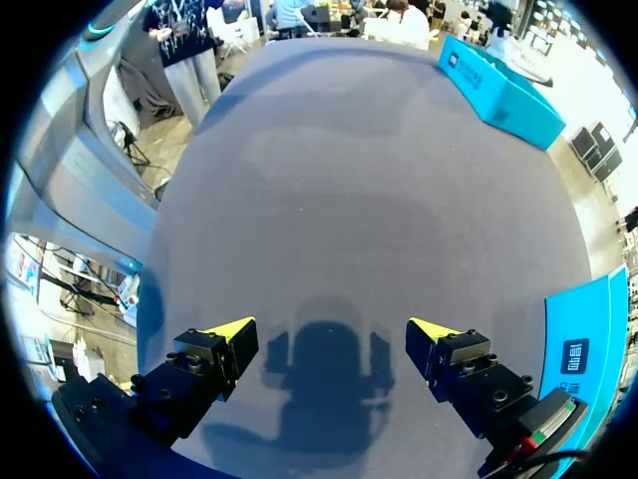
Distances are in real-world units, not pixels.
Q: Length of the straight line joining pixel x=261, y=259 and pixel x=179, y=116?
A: 260.3 cm
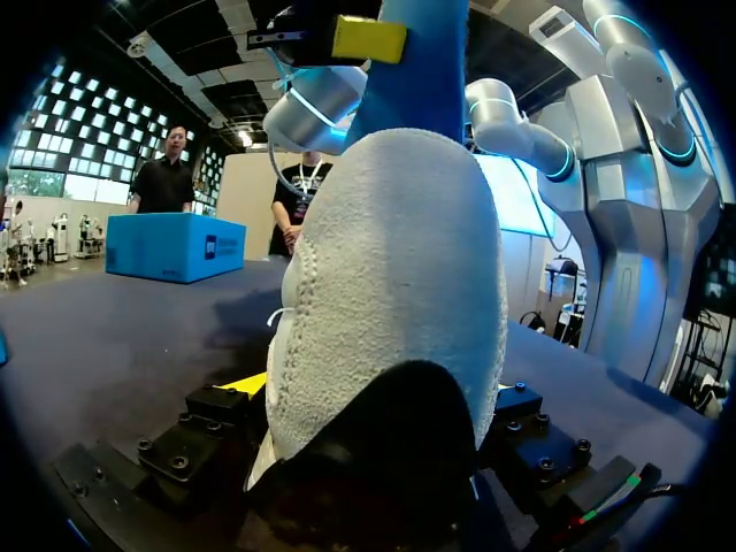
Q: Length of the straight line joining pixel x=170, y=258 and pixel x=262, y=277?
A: 25.0 cm
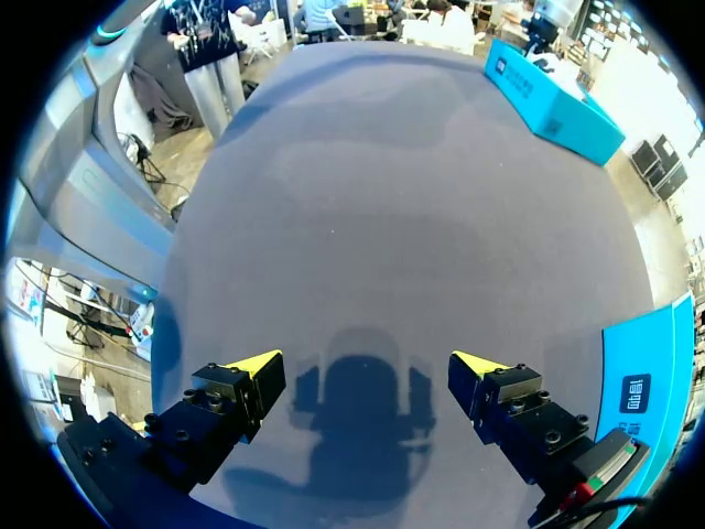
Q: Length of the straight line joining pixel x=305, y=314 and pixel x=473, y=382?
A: 17.5 cm
